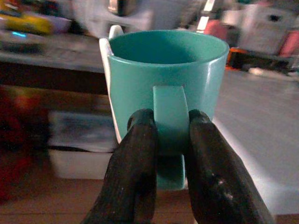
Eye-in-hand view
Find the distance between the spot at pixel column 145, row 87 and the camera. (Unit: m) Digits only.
0.095

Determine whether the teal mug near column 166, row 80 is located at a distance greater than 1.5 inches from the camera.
yes

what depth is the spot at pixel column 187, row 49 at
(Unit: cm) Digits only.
16.1

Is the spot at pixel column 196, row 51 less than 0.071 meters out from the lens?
no

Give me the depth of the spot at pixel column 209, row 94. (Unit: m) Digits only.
0.110

